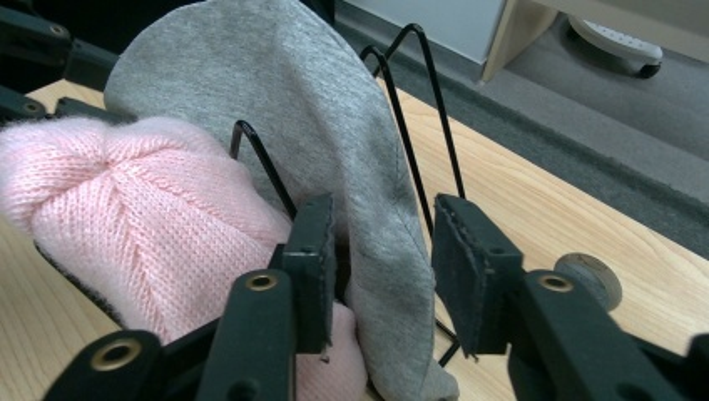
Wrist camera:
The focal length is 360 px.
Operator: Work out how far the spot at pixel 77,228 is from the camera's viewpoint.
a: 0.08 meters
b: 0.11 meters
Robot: a
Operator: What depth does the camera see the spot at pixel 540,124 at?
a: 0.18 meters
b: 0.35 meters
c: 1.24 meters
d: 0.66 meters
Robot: c
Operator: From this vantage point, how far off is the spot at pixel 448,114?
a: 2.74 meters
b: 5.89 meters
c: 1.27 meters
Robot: c
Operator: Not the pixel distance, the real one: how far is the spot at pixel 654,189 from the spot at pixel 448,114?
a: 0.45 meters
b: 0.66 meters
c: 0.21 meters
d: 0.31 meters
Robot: b
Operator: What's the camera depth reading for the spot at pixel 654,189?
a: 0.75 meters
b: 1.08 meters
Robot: b
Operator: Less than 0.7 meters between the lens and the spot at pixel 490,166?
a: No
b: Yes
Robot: b
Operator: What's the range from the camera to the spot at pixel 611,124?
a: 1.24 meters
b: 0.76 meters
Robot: a
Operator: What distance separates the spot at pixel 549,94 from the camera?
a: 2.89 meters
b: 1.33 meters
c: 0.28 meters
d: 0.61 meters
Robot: b
